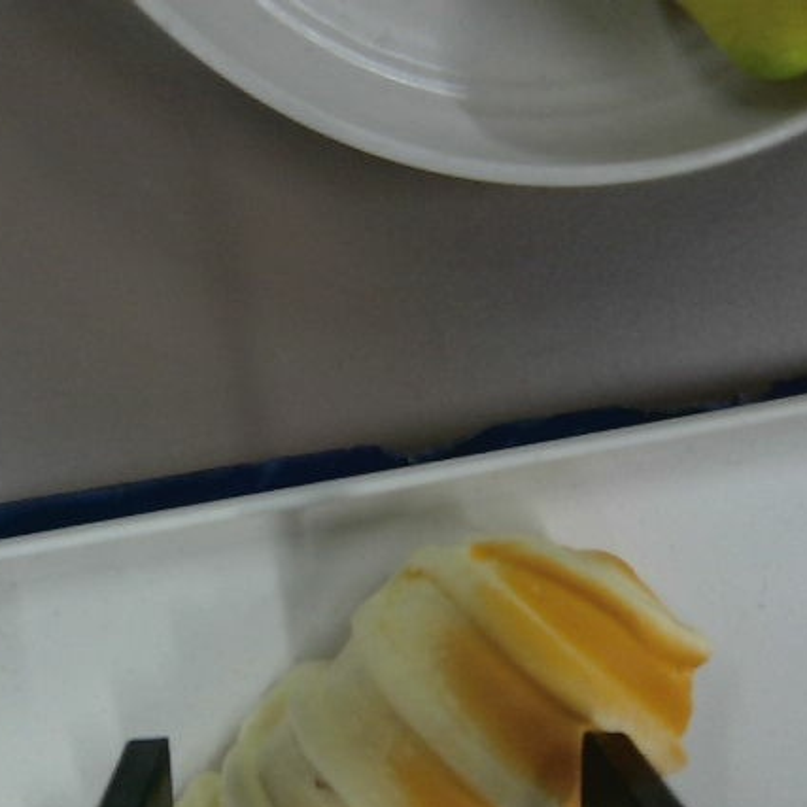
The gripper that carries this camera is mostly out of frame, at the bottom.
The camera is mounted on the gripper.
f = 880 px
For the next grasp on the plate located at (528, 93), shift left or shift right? right
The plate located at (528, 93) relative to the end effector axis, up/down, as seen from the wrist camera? 4.9 inches up
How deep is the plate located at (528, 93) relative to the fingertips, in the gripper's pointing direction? 0.5 inches
